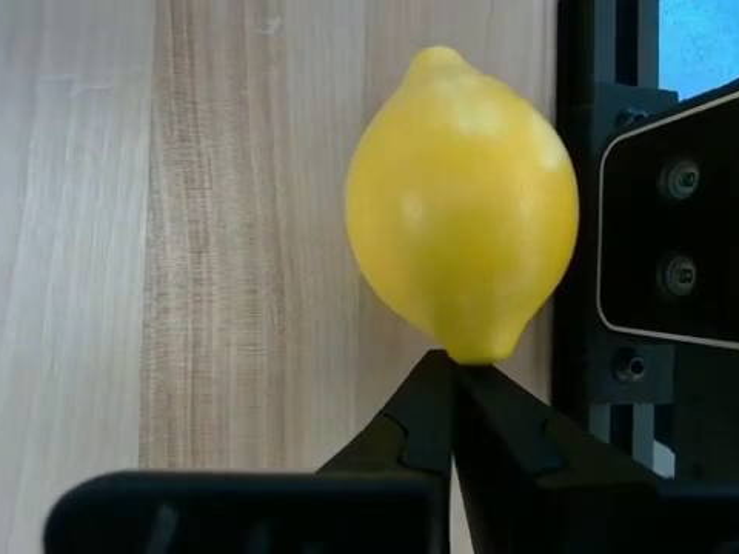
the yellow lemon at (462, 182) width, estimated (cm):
4.7
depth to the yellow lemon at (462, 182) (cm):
8.8
